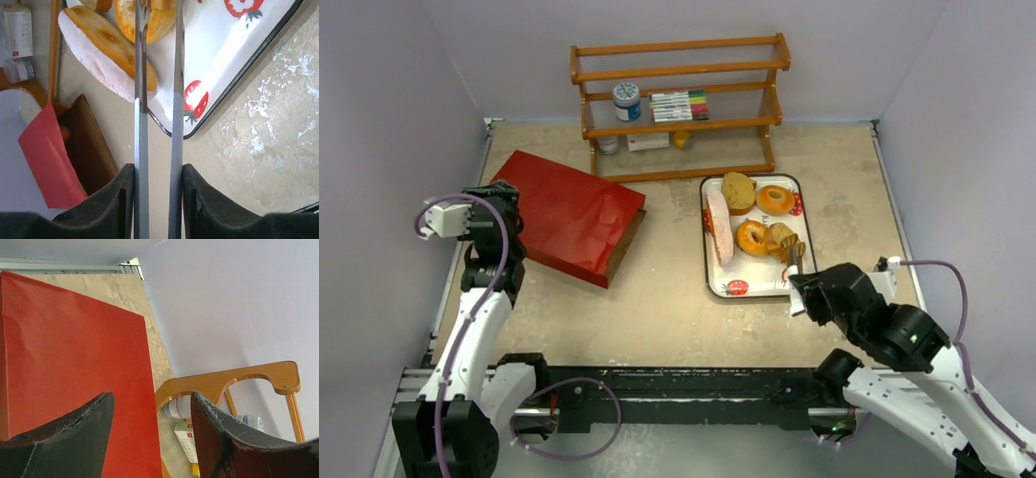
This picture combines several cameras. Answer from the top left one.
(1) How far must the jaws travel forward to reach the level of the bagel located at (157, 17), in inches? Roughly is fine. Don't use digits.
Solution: Eight inches
